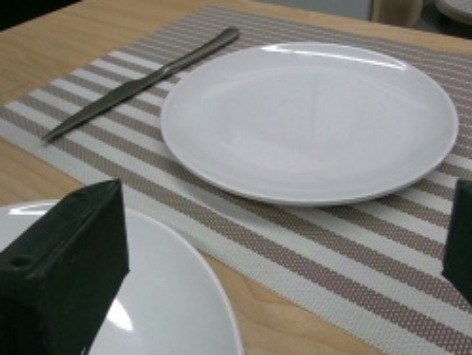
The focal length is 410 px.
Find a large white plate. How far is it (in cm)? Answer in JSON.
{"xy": [309, 124], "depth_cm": 29.5}
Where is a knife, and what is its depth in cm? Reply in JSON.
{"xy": [133, 86], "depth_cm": 35.1}
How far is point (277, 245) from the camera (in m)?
0.22
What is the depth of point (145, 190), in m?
0.26
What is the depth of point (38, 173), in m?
0.28
